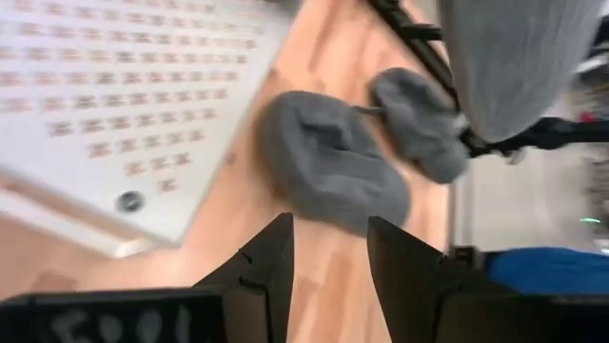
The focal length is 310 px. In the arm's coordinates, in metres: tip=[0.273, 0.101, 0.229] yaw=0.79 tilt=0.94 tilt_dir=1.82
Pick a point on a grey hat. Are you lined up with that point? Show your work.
Grey hat: pixel (343, 186)
Going straight down, the gripper lands at: (174, 278)
Gap right in the image ≈ 0.170 m
Gap up in the image ≈ 0.114 m
Image right, in the arm's axes = (cos(yaw), sin(yaw)) = (cos(0.79), sin(0.79)) = (0.704, 0.710)
Image up, in the arm's axes = (-sin(yaw), cos(yaw)) = (-0.710, 0.704)
Move = gap right · image right + gap up · image up = 0.170 · (0.704, 0.710) + 0.114 · (-0.710, 0.704) = (0.039, 0.201) m
Goal = tip + move = (0.273, 0.101) + (0.039, 0.201) = (0.312, 0.302) m
Distance to move = √(0.039² + 0.201²) = 0.205 m
Lined up (within 0.02 m)? 0.205 ≥ 0.02, so no
